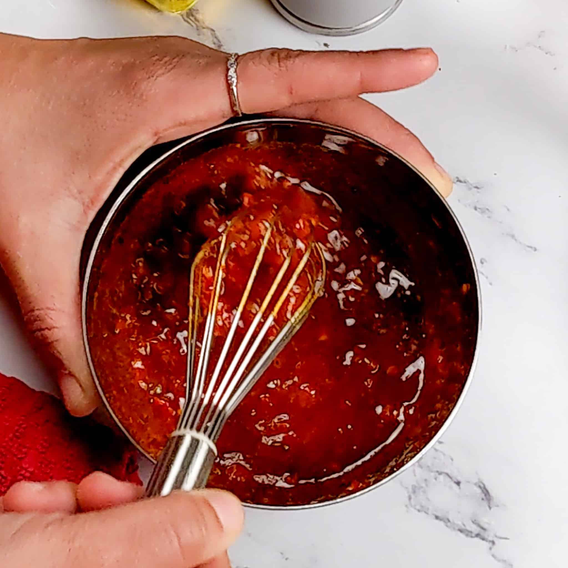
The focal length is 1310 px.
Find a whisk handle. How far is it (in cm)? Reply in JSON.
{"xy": [182, 464], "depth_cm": 35.0}
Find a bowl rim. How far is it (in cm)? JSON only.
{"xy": [271, 123], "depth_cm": 41.0}
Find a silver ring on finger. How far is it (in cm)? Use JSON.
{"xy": [233, 83], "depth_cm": 40.6}
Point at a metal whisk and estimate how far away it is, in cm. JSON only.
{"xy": [233, 334], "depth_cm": 40.3}
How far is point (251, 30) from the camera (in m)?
0.473
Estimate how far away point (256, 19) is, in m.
0.474
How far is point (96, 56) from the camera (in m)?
0.422
